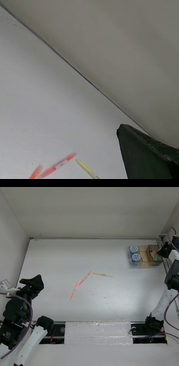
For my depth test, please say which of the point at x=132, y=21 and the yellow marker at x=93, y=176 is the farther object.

the point at x=132, y=21

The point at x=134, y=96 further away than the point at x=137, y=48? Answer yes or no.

yes

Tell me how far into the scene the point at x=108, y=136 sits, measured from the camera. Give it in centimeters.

77.8 centimetres

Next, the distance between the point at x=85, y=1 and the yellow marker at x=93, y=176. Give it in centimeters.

52.3 centimetres

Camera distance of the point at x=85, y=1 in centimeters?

69.0 centimetres

